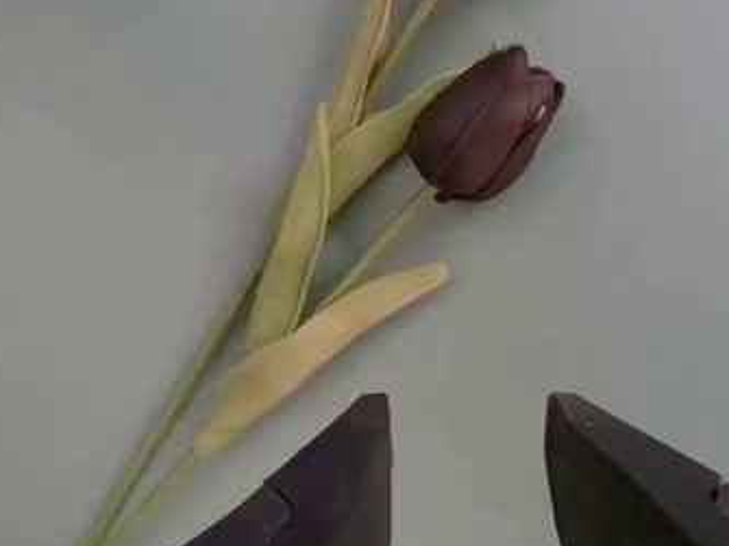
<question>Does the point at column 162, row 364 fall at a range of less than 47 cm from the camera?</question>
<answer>Yes.</answer>
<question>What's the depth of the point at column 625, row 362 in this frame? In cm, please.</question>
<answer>20.1 cm.</answer>
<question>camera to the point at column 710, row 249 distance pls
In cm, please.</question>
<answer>19.8 cm.</answer>
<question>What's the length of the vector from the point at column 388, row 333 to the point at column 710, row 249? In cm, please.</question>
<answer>9.9 cm.</answer>
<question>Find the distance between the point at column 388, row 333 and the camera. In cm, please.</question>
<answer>22.2 cm.</answer>
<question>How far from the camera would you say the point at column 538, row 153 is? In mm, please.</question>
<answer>215 mm.</answer>
